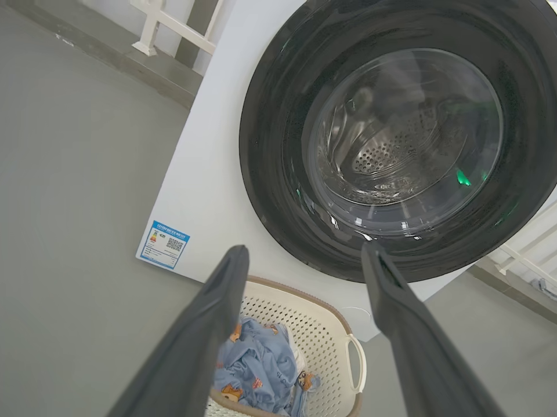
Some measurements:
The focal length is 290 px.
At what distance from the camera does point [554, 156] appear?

0.345 m

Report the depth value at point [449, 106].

0.388 m

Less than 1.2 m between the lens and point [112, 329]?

Yes

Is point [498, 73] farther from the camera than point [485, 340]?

No

